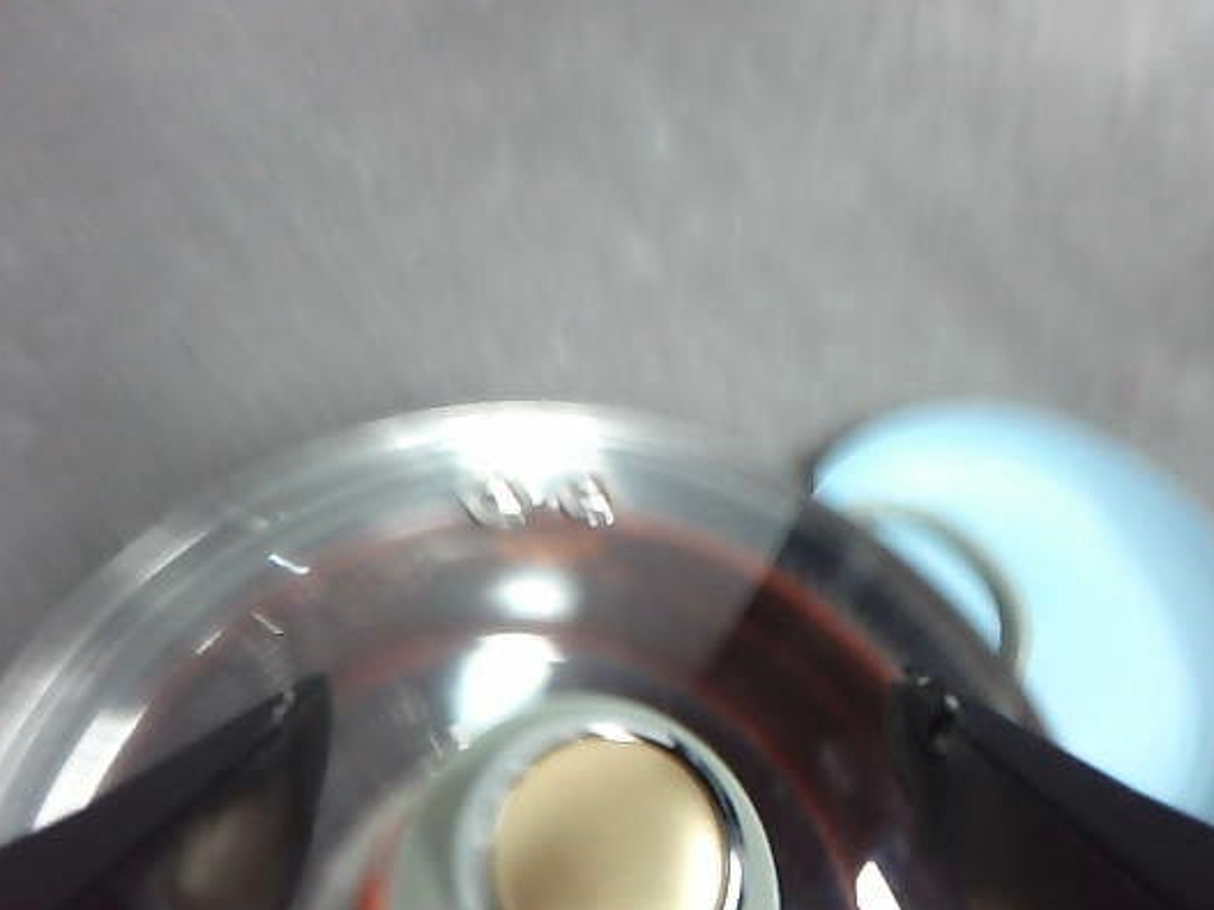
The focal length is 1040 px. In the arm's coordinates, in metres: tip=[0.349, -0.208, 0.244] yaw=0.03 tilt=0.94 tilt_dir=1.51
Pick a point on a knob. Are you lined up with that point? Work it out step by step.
Knob: pixel (609, 865)
Where the gripper would land if lowered vertically: (586, 795)
Gap right in the picture ≈ 0.004 m
Gap up in the picture ≈ -0.010 m
Picture right, in the arm's axes = (cos(yaw), sin(yaw)) = (cos(0.03), sin(0.03)) = (1.000, 0.030)
Picture up, in the arm's axes = (-sin(yaw), cos(yaw)) = (-0.030, 1.000)
Move = gap right · picture right + gap up · picture up = 0.004 · (1.000, 0.030) + (-0.010) · (-0.030, 1.000) = (0.004, -0.010) m
Target = tip + move = (0.349, -0.208) + (0.004, -0.010) = (0.353, -0.218) m
Distance to move = √(0.004² + (-0.010)²) = 0.011 m
Lined up (within 0.02 m)? 0.011 < 0.02, so yes
